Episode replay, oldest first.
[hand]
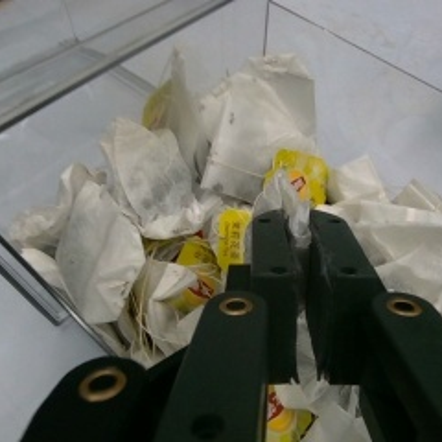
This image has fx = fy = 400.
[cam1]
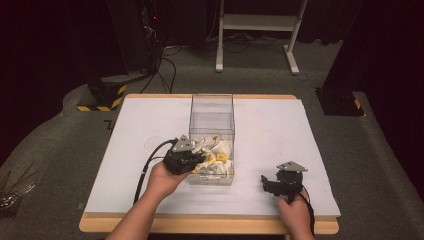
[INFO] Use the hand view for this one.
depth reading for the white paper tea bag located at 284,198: 4.8 inches.
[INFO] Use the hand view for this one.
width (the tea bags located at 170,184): 1.3 inches.
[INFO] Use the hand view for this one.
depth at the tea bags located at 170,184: 6.4 inches.
